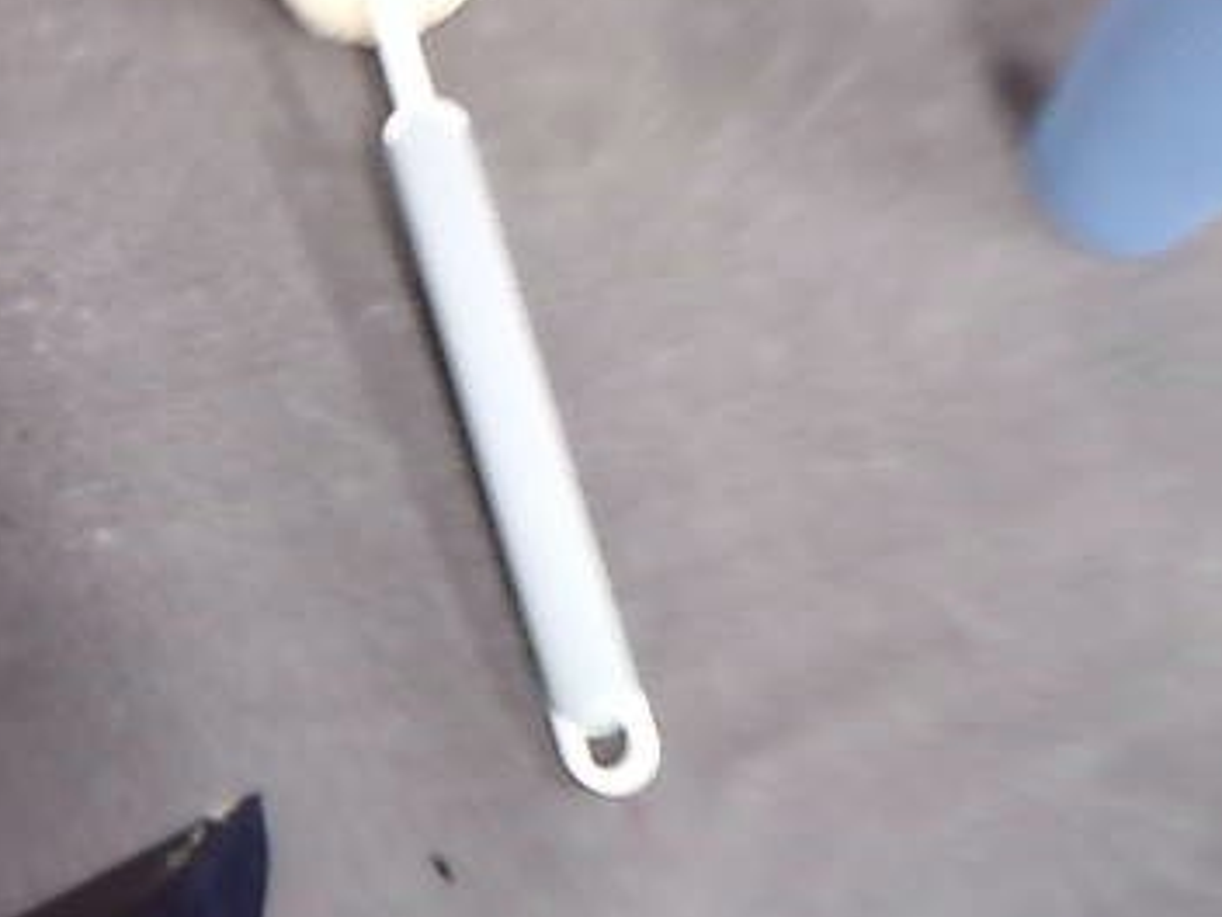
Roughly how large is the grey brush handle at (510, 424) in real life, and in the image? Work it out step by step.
True size ≈ 17.0 cm
Opposite edges: (412, 102), (623, 792)
Apparent size = √((623 − 412)² + (792 − 102)²) = 722 px
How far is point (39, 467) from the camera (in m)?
0.327
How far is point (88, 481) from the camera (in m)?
0.329
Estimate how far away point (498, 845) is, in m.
0.328
